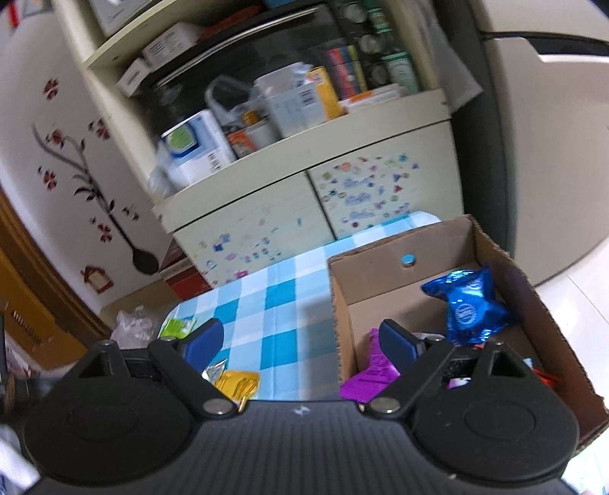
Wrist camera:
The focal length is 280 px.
The camera depth at the open cardboard box at 533,305 is 0.192 m.
The camera depth at the crinkled blue foil bag at 470,305 is 0.223 m.
The camera depth at the spot at pixel 414,314 is 0.301 m.
The camera depth at the spot at pixel 375,264 is 0.326 m.
The camera depth at the spot at pixel 101,62 is 0.309 m.
The camera depth at the spot at pixel 308,268 is 0.471 m.
The distance from the camera to the spot at pixel 245,328 comes out to 0.418 m.
